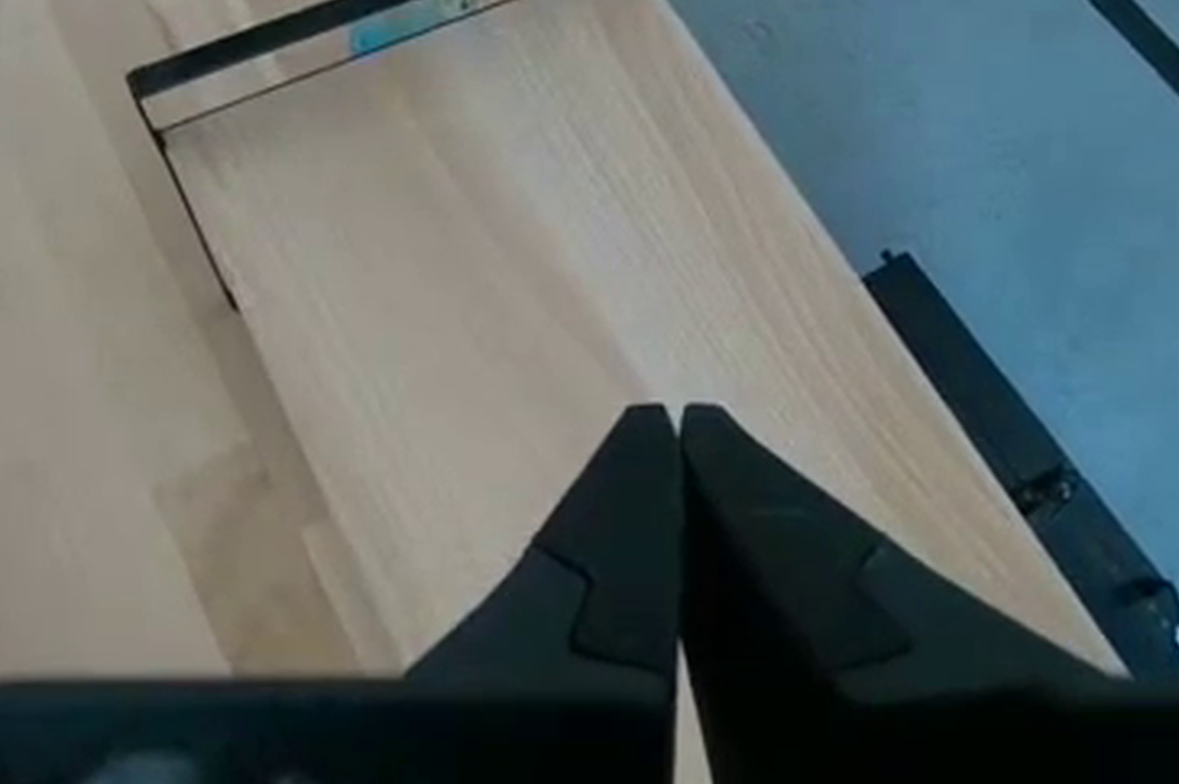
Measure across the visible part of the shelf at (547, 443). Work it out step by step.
Real size ≈ 18.9 cm
Edges: (353, 541), (860, 288)
Apparent size = √((860 - 353)² + (541 - 288)²) = 567 px
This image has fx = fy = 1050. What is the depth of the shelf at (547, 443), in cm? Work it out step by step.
Distance from the camera = focal length · real size / apparent size = 1050 · 18.9 / 567 = 35.0 cm
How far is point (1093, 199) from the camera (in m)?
1.572
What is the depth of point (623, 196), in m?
0.373
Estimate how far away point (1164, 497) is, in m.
1.387
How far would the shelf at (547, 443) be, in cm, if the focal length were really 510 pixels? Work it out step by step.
Distance from the camera = focal length · real size / apparent size = 510 · 18.9 / 567 = 17.0 cm
